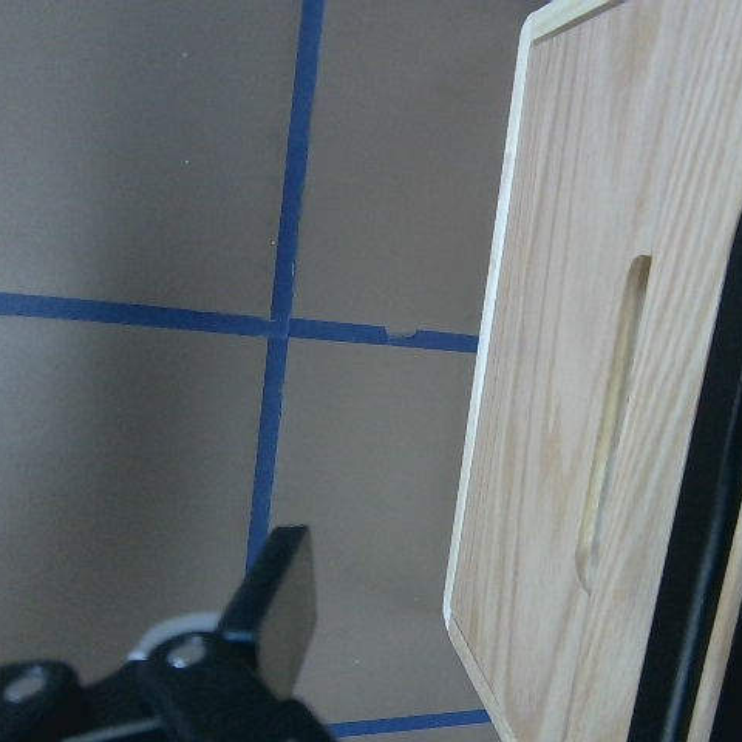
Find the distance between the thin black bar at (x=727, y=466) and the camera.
5.7 in.
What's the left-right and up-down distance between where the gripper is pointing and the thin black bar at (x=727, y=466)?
1.5 in right and 0.9 in up in the tool frame.
